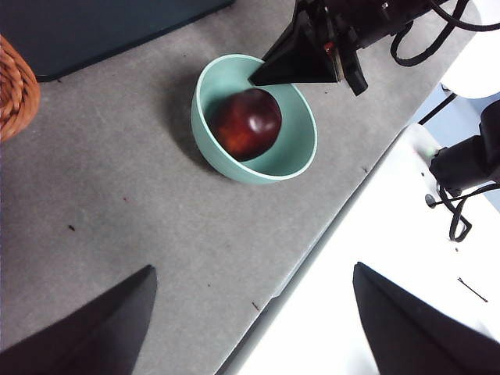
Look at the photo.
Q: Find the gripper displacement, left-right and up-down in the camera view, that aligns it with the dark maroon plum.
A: left: 1.1 centimetres, up: 1.7 centimetres
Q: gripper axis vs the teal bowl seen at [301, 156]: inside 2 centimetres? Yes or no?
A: no
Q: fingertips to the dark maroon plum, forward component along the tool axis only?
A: ~18.8 centimetres
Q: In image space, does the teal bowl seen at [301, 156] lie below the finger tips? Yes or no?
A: no
